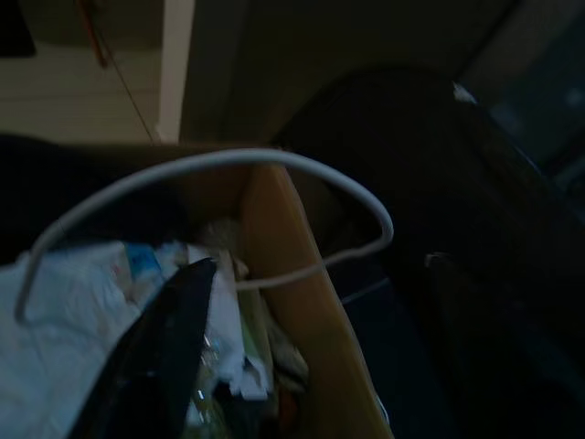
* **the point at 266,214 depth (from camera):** 43.9 cm
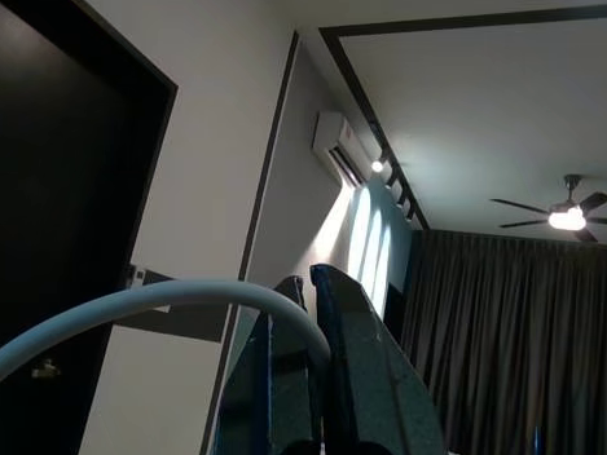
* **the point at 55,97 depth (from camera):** 128.1 cm
